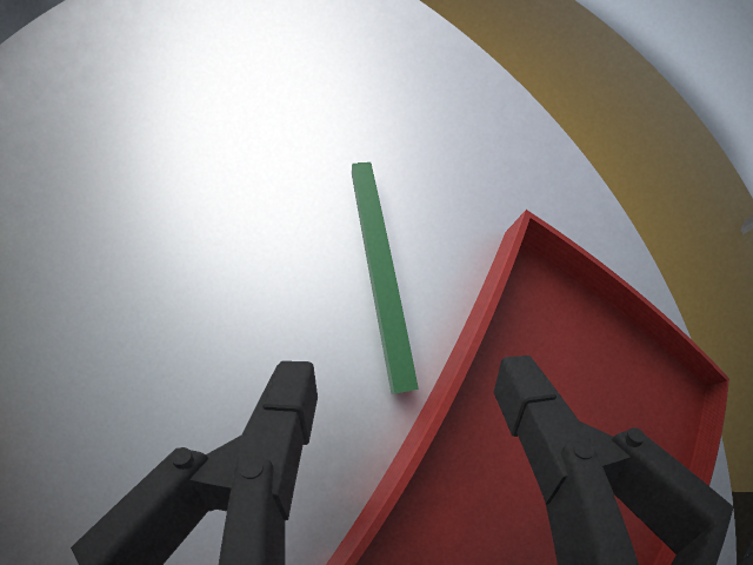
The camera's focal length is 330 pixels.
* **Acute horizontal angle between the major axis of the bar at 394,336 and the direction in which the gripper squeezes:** 80°
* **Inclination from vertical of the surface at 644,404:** 90°
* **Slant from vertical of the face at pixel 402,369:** 90°
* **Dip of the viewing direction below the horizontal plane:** 68°
